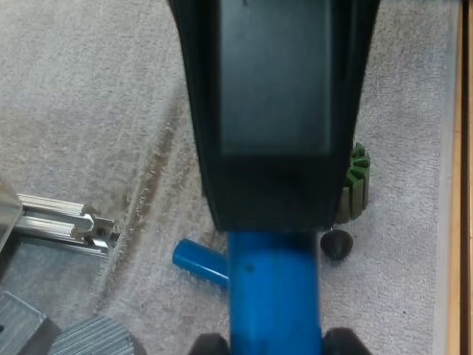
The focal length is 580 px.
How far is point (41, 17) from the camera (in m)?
0.525
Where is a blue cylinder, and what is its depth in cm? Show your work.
Position in the image: (274, 330)
Opposite edges: (230, 326), (318, 323)
Apparent size = sqrt((318 - 230)^2 + (326 - 323)^2) = 88 px
Real size ≈ 1.4 cm
Depth = focal length * real size / apparent size = 580 * 1.4 / 88 = 9.2 cm
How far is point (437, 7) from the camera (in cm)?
46.8
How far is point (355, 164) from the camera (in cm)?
35.3
